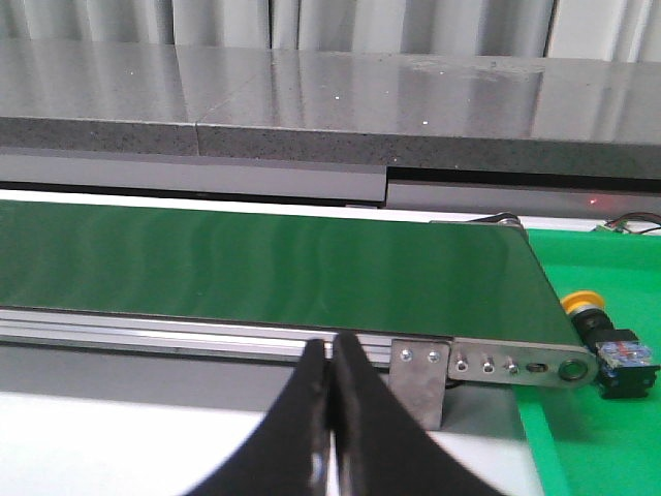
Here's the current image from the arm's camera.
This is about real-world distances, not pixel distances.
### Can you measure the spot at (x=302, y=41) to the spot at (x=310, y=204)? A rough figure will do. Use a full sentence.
In the real scene, the spot at (x=302, y=41) and the spot at (x=310, y=204) are separated by 649 mm, point to point.

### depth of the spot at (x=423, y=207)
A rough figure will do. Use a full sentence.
The estimated depth of the spot at (x=423, y=207) from the camera is 621 mm.

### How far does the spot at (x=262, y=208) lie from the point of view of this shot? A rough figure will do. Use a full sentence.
The estimated depth of the spot at (x=262, y=208) from the camera is 617 mm.

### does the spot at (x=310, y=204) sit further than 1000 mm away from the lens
No

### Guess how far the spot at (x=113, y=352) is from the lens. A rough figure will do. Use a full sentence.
The range from the camera to the spot at (x=113, y=352) is 377 mm.

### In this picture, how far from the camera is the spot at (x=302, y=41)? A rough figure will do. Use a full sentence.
The range from the camera to the spot at (x=302, y=41) is 1146 mm.

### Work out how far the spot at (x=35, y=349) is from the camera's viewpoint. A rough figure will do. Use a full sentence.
From where the picture was taken, the spot at (x=35, y=349) is about 382 mm away.

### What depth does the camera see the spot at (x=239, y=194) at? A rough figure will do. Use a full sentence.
From the look of it, the spot at (x=239, y=194) is 633 mm from the camera.

